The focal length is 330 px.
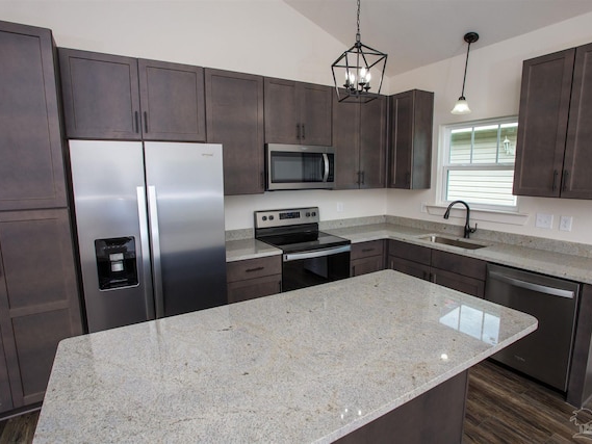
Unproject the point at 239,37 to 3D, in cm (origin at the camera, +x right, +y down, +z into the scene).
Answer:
(-51, -168, 305)

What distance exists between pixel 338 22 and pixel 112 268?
9.73ft

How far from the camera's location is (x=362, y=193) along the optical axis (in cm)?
401

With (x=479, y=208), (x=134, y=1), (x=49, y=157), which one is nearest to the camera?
(x=49, y=157)

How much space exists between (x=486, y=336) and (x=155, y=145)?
6.82 ft

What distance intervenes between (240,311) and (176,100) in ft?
5.74

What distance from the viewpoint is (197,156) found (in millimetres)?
2302

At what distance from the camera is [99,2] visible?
248cm

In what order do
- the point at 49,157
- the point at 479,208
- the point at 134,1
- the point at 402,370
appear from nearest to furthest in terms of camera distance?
the point at 402,370 → the point at 49,157 → the point at 134,1 → the point at 479,208

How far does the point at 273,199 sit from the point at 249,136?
77cm

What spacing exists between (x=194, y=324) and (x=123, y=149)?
1316mm

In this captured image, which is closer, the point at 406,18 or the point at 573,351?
the point at 573,351

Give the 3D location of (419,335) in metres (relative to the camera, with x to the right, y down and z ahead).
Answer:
(0.47, 0.43, 1.26)

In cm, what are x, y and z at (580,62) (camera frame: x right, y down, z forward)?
(187, -105, 221)

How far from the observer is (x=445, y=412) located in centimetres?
143

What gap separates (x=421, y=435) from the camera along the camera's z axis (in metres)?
1.36

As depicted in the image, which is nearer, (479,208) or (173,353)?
(173,353)

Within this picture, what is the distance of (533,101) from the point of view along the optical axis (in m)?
2.47

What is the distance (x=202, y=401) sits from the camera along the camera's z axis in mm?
899

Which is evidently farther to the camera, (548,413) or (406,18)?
(406,18)

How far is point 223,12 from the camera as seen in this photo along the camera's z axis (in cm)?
294

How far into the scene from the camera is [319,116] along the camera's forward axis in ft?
10.4

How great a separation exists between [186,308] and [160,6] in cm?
239
